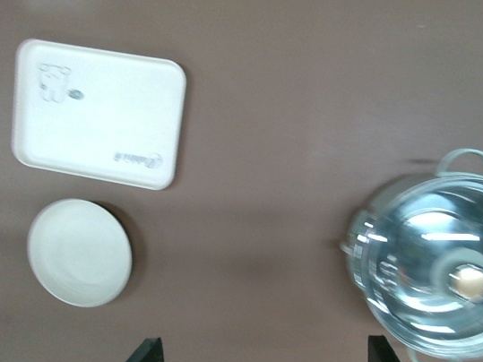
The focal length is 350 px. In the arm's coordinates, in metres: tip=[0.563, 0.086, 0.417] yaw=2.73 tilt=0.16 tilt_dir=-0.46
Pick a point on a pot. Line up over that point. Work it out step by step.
Pot: pixel (459, 263)
Spot straight below the gripper: (320, 223)
Error right in the picture ≈ 0.177 m
Error up in the picture ≈ -0.028 m
Picture right, in the arm's axes = (cos(yaw), sin(yaw)) = (cos(2.73), sin(2.73)) = (-0.916, 0.400)
Picture up, in the arm's axes = (-sin(yaw), cos(yaw)) = (-0.400, -0.916)
Move = error right × picture right + error up × picture up = 0.177 × (-0.916, 0.400) + (-0.028) × (-0.400, -0.916) = (-0.151, 0.096) m
New position = tip + move = (0.563, 0.086) + (-0.151, 0.096) = (0.412, 0.182) m
Distance to move = √((-0.151)² + 0.096²) = 0.179 m
Lined up before moving (within 0.02 m)? 0.179 ≥ 0.02, so no
